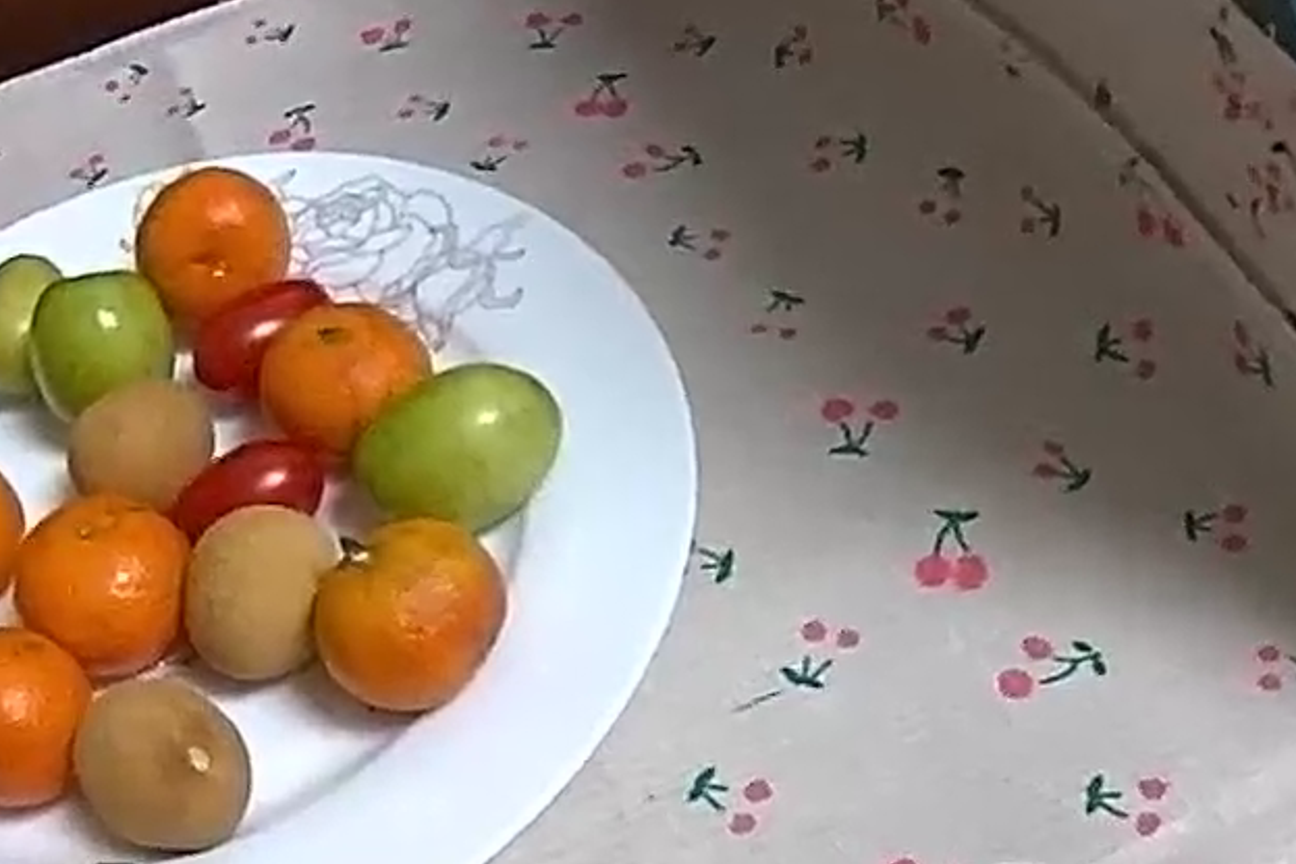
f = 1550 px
<question>How wide is the oval green fruit near (462,449) from the gripper's point of view in mm?</question>
<answer>34</answer>
